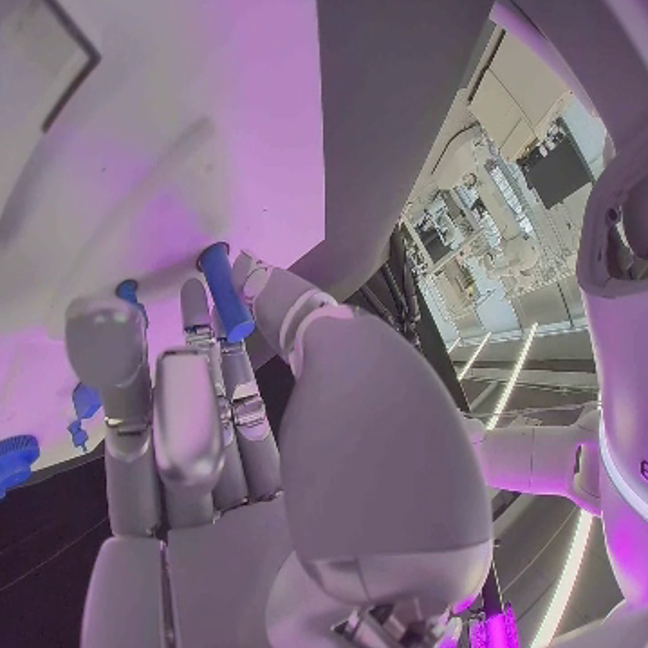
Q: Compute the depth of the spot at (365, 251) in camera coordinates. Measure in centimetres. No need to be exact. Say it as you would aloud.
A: Forty centimetres
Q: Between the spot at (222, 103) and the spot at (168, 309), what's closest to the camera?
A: The spot at (222, 103)
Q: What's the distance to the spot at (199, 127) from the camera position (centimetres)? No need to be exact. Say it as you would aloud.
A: Seven centimetres
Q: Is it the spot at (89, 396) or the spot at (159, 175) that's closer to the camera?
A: The spot at (159, 175)
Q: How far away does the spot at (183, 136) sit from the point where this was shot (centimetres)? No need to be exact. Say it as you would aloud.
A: Seven centimetres
